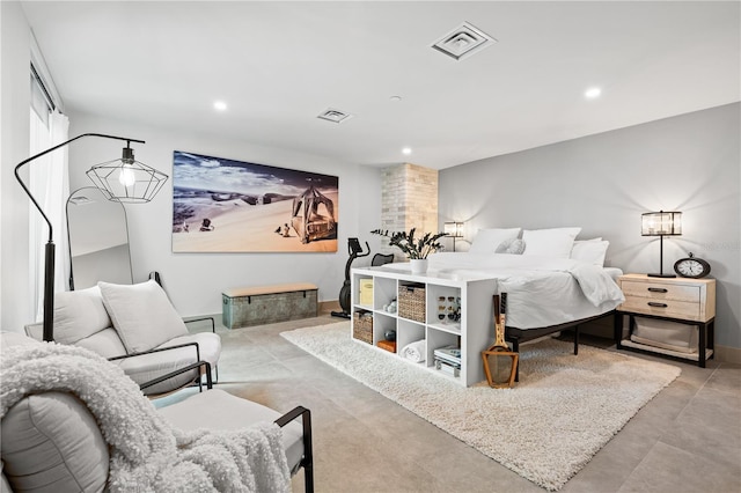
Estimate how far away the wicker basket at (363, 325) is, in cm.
366.8
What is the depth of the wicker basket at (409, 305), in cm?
307.8
